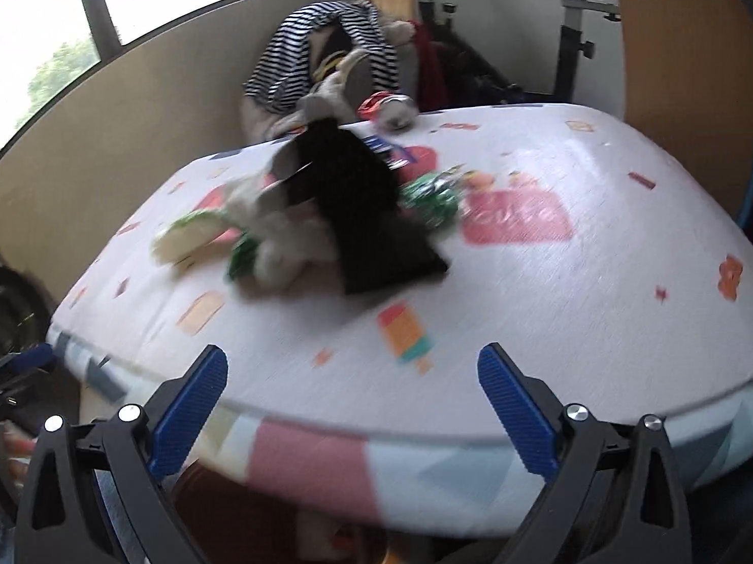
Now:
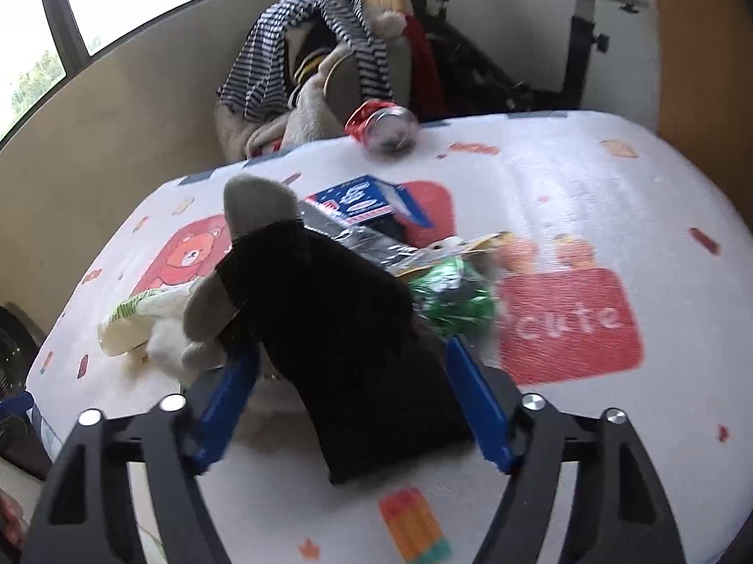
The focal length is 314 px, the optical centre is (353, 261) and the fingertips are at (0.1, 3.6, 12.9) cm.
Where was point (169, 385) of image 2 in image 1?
[214, 275]
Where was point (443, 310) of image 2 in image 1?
[419, 203]
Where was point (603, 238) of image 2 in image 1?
[549, 174]
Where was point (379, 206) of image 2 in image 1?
[384, 148]
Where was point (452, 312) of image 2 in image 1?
[425, 203]
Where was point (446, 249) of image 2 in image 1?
[427, 175]
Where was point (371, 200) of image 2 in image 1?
[379, 144]
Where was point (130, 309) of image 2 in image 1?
[186, 221]
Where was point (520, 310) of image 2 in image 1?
[478, 209]
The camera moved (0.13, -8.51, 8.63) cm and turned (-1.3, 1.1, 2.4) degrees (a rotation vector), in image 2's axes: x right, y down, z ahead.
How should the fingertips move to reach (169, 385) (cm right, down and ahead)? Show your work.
Match in image 1: (214, 275)
Lens distortion: too large to triangulate
Depth ≈ 20.5 cm
Right of the camera ≈ -14.8 cm
Down from the camera ≈ 10.0 cm
From the fingertips = (right, down, depth) - fingertips = (-14.8, 10.0, 20.5) - (0.1, 3.6, 12.9) = (-14.9, 6.4, 7.6) cm
Would the fingertips close on that exact spot? no
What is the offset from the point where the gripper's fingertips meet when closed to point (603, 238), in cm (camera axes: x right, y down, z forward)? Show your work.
Match in image 1: (549, 174)
Lens distortion: too large to triangulate
Depth ≈ 18.0 cm
Right of the camera ≈ 18.8 cm
Down from the camera ≈ -1.7 cm
From the fingertips = (right, down, depth) - fingertips = (18.8, -1.7, 18.0) - (0.1, 3.6, 12.9) = (18.7, -5.3, 5.1) cm
Would the fingertips close on that exact spot? no
